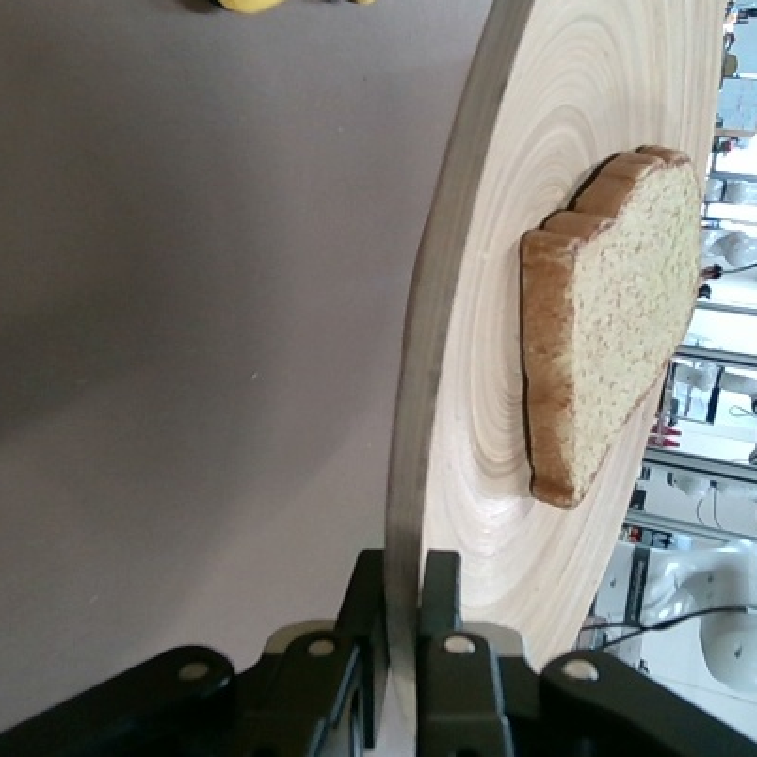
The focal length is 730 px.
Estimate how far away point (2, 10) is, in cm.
22.0
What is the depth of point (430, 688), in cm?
10.5
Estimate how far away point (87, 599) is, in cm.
29.1
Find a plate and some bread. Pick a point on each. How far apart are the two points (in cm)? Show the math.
Plate: pixel (597, 112), depth ≈ 22.4 cm
Bread: pixel (607, 319), depth ≈ 23.3 cm
Difference across the image ≈ 6.4 cm
Depth difference = 23.3 - 22.4 = 0.9 cm
Distance = √(difference across the image² + depth difference²) = √(6.4² + 0.9²) = 6.5 cm
